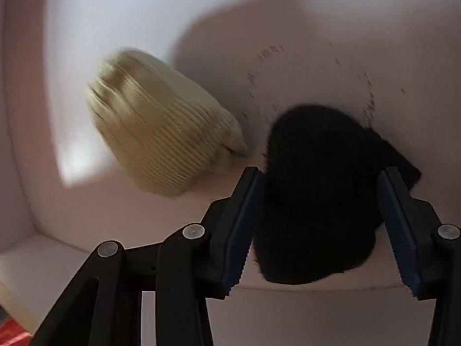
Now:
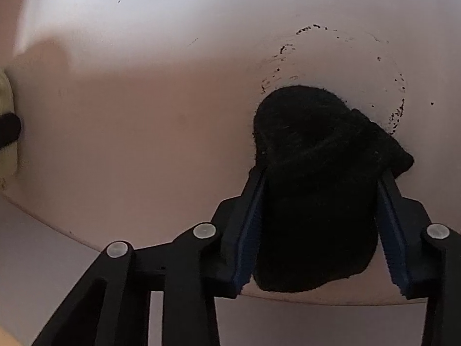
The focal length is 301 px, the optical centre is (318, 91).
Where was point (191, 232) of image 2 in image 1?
on the gripper
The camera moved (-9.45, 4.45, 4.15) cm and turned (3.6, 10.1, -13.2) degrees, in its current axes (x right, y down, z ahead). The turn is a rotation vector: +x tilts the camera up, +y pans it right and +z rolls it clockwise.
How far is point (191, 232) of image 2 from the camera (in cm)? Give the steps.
Match in image 1: it moves with the camera, so can't triangulate
Depth ≈ 7.1 cm
